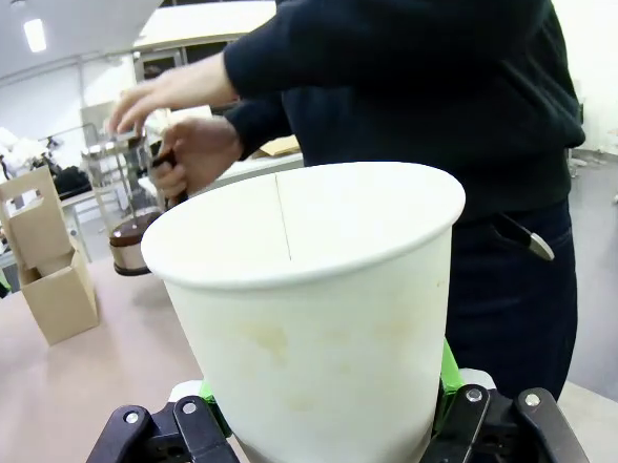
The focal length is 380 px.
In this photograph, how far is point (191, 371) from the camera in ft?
1.131

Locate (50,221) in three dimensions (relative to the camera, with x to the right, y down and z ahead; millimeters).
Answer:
(-375, -19, 470)

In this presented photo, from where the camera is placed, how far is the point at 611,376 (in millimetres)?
1129

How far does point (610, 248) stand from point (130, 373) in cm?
284.7

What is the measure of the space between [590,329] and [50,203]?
202.5 centimetres

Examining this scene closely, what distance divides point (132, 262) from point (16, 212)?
200 mm

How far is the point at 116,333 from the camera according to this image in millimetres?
431

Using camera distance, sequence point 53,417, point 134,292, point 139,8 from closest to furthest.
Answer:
point 53,417 < point 134,292 < point 139,8

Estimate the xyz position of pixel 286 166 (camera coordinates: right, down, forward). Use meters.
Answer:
(-0.095, -0.274, 1.593)

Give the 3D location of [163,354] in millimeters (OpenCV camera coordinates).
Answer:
(-157, 132, 378)

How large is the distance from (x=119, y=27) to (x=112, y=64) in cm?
145.1

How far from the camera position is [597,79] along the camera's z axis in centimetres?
418.9

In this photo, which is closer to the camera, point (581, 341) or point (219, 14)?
point (581, 341)

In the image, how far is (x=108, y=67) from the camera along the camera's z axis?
5.380 meters

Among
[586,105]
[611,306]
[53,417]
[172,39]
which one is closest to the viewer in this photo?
[53,417]

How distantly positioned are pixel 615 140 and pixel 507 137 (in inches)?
240.28

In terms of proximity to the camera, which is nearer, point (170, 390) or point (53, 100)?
point (170, 390)

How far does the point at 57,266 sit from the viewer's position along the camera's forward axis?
50.3 cm

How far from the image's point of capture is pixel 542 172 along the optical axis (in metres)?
0.287

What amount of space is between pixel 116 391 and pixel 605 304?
2.151 meters

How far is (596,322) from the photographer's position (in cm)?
145.1

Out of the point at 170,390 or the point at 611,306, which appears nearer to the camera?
the point at 170,390

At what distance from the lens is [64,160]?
530.9 centimetres
